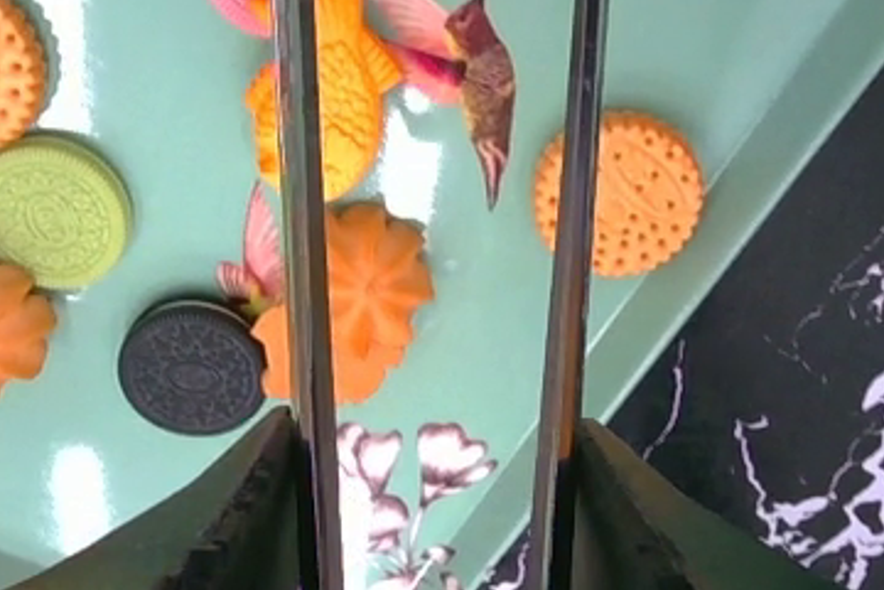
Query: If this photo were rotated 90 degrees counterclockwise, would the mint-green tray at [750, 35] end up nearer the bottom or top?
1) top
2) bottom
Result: 1
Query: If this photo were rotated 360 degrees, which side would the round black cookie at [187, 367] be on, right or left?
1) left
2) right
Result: 1
